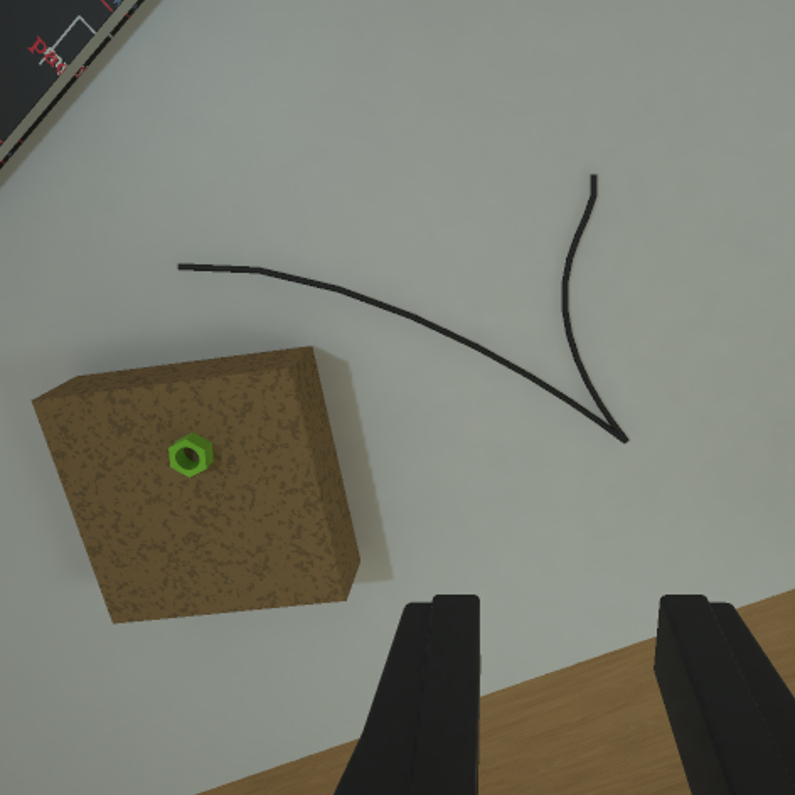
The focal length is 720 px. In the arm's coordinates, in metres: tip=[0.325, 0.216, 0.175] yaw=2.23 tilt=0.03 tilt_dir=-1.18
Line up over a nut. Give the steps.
Nut: at (184, 462)
Going straight down, the gripper lands at: (527, 279)
Error right in the image ≈ -0.154 m
Error up in the image ≈ -0.074 m
Image right, in the arm's axes = (cos(yaw), sin(yaw)) = (cos(2.23), sin(2.23)) = (-0.612, 0.790)
Image up, in the arm's axes = (-sin(yaw), cos(yaw)) = (-0.790, -0.612)
Move = error right × image right + error up × image up = -0.154 × (-0.612, 0.790) + (-0.074) × (-0.790, -0.612) = (0.153, -0.076) m
Target = tip + move = (0.325, 0.216) + (0.153, -0.076) = (0.478, 0.140) m
Distance to move = √(0.153² + (-0.076)²) = 0.171 m
Already lined up (within 0.02 m)? 0.171 ≥ 0.02, so no
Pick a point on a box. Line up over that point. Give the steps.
Box: at (221, 514)
Going straight down, the gripper lands at: (527, 279)
Error right in the image ≈ -0.142 m
Error up in the image ≈ -0.103 m
Image right, in the arm's axes = (cos(yaw), sin(yaw)) = (cos(2.23), sin(2.23)) = (-0.612, 0.790)
Image up, in the arm's axes = (-sin(yaw), cos(yaw)) = (-0.790, -0.612)
Move = error right × image right + error up × image up = -0.142 × (-0.612, 0.790) + (-0.103) × (-0.790, -0.612) = (0.168, -0.049) m
Target = tip + move = (0.325, 0.216) + (0.168, -0.049) = (0.493, 0.167) m
Distance to move = √(0.168² + (-0.049)²) = 0.175 m
Already lined up (within 0.02 m)? 0.175 ≥ 0.02, so no
